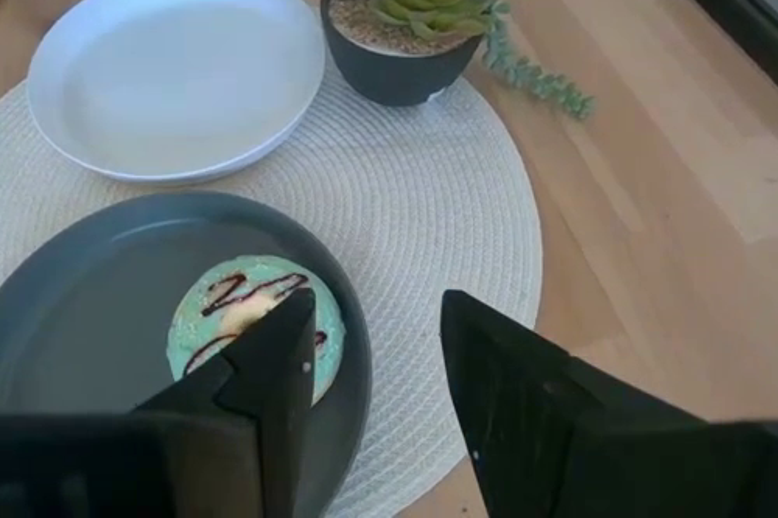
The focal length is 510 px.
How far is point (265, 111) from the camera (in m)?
0.334
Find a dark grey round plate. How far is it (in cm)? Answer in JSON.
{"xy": [64, 352], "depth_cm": 25.8}
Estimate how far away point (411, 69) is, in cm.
29.2
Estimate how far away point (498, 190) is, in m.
0.310
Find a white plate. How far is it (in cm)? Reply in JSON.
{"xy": [175, 72], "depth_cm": 35.5}
